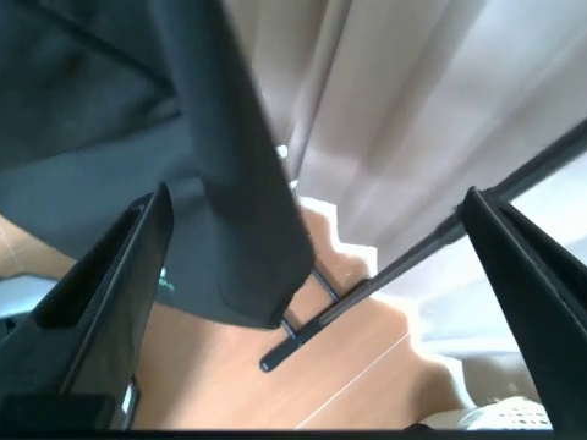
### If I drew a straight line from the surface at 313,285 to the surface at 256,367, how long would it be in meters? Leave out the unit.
0.289

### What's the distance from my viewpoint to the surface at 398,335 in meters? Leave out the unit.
1.187

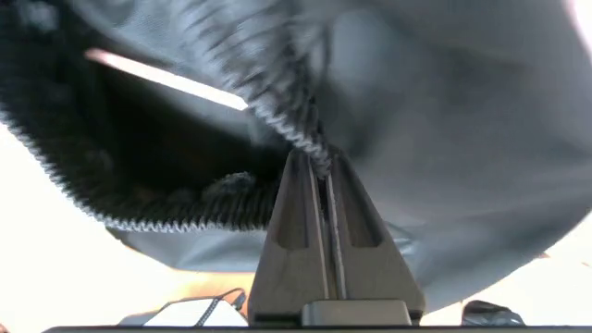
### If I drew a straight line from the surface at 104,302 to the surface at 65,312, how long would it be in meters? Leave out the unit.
0.122

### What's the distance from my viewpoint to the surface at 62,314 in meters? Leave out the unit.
0.968

